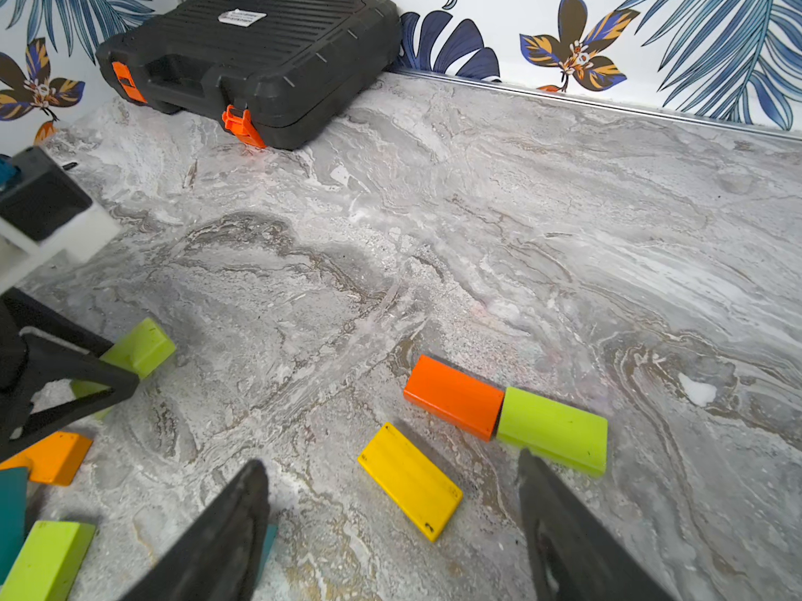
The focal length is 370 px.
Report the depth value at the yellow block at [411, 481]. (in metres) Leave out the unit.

0.215

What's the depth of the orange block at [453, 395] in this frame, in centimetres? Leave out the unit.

24.1

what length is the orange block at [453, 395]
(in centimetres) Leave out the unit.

6.1

